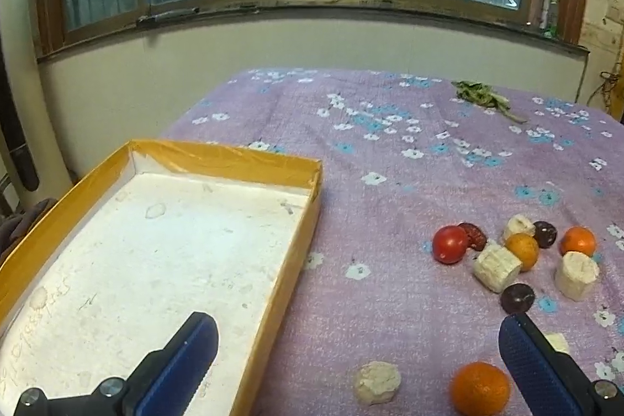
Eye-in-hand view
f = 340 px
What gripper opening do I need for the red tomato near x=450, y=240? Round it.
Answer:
roughly 0.03 m
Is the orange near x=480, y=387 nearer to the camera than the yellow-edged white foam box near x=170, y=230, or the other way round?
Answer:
the orange
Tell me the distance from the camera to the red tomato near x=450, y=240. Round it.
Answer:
roughly 0.26 m
